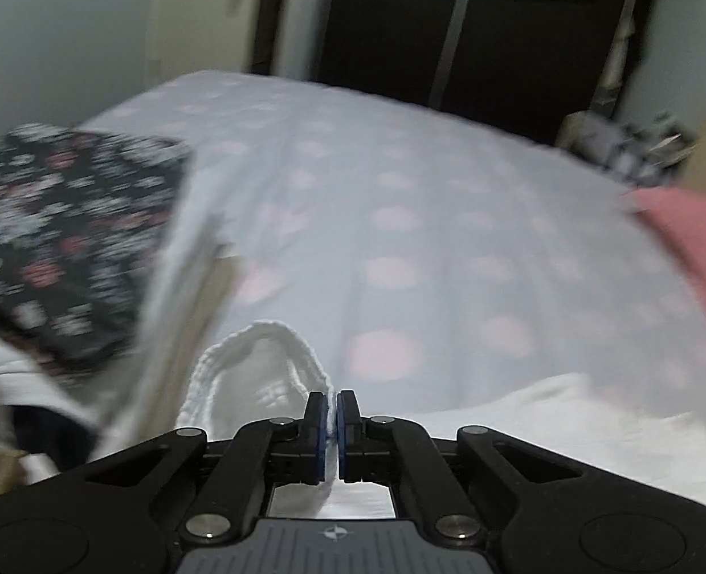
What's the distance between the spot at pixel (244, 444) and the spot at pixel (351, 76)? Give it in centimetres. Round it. About 206 centimetres
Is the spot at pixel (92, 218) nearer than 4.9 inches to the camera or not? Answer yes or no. No
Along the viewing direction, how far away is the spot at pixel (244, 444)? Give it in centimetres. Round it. About 9 centimetres
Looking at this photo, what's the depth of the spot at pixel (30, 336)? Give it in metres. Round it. About 0.19 metres
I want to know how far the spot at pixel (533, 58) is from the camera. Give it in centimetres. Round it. About 170 centimetres
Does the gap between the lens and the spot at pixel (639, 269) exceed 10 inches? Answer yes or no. Yes
